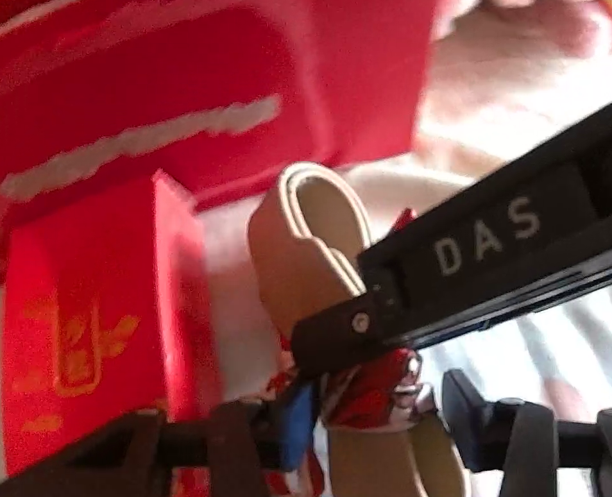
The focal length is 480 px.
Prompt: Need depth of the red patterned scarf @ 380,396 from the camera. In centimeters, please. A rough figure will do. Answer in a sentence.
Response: The red patterned scarf @ 380,396 sits about 12 cm away.

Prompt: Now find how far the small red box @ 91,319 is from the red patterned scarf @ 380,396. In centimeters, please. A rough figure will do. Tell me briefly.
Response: Just about 10 cm.

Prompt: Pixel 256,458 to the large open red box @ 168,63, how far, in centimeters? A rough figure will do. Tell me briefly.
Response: Approximately 13 cm.

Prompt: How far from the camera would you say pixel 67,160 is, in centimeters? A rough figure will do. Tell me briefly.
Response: About 17 cm from the camera.

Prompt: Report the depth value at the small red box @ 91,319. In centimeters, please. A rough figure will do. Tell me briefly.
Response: Estimated at 15 cm.

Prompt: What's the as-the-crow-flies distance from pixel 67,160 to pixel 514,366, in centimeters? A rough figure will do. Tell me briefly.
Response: Roughly 19 cm.

